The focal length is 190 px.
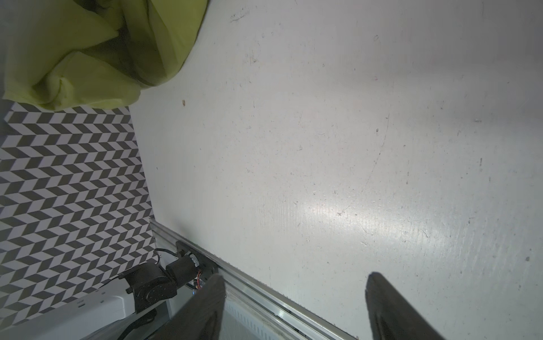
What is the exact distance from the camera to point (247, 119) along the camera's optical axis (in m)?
0.297

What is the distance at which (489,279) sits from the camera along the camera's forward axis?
161mm

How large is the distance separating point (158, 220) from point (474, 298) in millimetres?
755

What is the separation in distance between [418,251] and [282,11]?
29.0cm

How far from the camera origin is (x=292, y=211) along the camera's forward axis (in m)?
0.280

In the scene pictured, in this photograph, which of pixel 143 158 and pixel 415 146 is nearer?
pixel 415 146

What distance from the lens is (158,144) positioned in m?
0.519

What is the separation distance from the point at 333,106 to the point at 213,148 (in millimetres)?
249

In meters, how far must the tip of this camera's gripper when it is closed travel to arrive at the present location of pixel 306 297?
0.243

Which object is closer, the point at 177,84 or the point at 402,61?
the point at 402,61

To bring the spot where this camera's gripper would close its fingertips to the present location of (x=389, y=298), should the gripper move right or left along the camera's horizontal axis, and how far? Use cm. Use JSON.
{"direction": "right", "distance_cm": 4.2}

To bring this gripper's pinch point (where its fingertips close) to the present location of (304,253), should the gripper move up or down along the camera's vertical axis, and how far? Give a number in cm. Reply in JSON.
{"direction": "down", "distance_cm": 5.7}

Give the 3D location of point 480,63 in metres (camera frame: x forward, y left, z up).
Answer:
(0.142, -0.147, 0.080)

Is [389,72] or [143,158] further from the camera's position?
[143,158]

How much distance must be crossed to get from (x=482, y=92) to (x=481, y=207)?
0.086 m

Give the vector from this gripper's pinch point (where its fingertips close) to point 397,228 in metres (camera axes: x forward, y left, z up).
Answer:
(0.103, -0.118, -0.001)

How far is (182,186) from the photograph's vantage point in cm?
48.6

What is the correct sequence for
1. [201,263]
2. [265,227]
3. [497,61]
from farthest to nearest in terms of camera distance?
[201,263], [265,227], [497,61]

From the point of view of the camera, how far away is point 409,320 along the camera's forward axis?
6.5 centimetres

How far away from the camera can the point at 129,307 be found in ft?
1.235

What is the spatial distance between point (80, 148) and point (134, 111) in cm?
17.7

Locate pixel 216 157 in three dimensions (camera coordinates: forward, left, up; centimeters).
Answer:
(36.9, 13.2, 3.2)

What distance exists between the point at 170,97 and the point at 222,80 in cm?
19.3

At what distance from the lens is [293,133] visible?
25.2cm

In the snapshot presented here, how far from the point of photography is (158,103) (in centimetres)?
47.3

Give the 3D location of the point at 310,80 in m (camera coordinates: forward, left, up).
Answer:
(0.222, -0.031, 0.105)

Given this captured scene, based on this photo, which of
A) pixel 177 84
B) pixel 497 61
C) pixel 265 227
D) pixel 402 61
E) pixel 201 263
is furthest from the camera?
pixel 201 263
